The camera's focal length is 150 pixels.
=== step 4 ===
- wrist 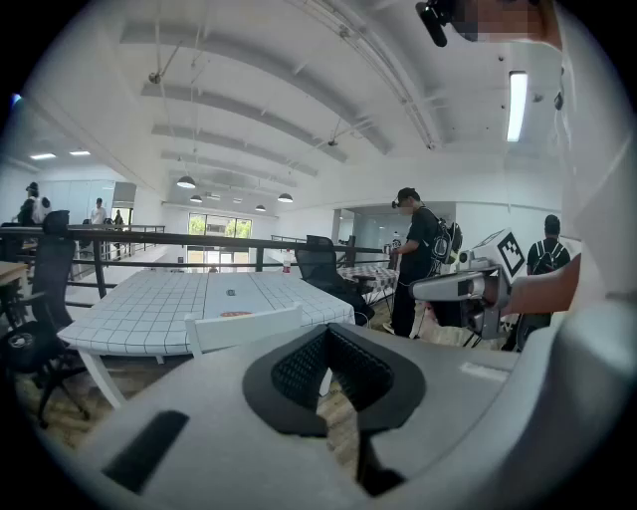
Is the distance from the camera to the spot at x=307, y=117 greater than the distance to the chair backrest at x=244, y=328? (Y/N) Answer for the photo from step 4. Y
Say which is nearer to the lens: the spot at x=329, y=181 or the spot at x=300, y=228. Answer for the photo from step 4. The spot at x=329, y=181, it seems.
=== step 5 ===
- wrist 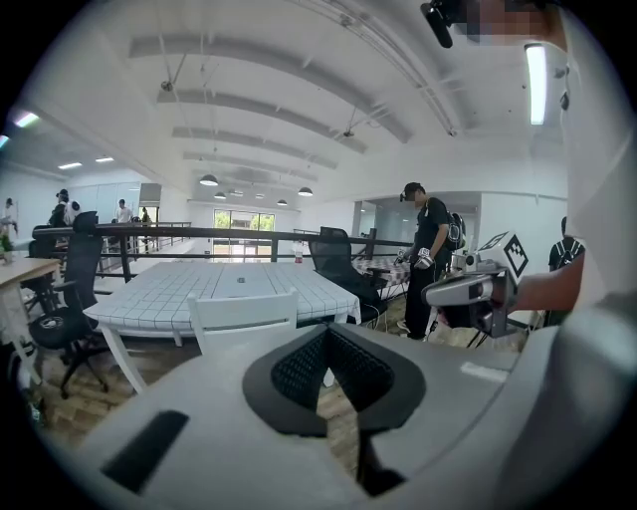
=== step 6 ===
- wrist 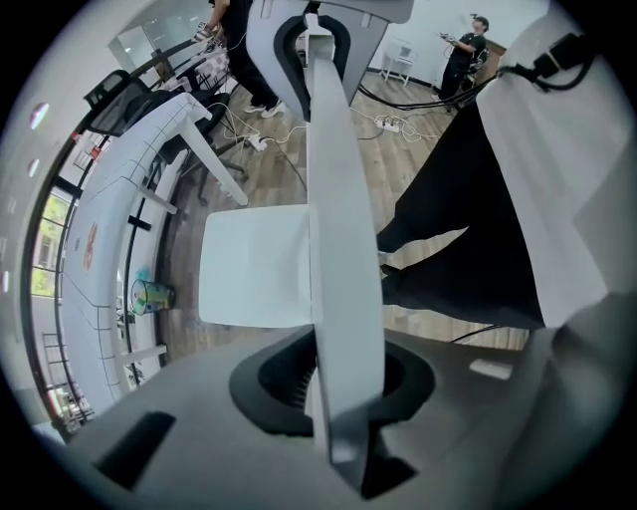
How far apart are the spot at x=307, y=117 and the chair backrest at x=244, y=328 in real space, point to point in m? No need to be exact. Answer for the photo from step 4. It's about 4.0 metres.
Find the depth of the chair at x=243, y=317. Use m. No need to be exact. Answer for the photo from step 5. Roughly 0.5 metres.
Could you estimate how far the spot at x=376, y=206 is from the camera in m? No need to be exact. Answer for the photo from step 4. I'd estimate 4.3 metres.
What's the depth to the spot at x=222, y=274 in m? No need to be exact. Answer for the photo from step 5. It's about 0.8 metres away.
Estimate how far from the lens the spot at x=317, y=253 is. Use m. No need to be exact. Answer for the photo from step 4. 1.6 metres, roughly.
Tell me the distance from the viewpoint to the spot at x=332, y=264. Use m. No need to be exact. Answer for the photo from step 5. Maybe 1.5 metres.
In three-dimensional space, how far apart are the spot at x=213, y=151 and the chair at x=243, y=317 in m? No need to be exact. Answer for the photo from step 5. It's about 5.6 metres.
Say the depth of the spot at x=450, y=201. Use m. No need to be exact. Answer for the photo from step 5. Maybe 2.8 metres.
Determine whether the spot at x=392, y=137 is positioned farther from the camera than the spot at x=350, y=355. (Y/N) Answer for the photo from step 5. Y
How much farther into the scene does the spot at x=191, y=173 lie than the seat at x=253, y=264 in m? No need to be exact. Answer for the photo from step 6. About 0.6 metres further away.
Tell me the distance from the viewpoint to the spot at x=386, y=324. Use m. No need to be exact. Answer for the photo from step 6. 0.8 metres.
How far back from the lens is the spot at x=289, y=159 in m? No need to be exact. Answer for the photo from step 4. Maybe 4.4 metres.
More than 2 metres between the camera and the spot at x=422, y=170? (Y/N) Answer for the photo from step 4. Y
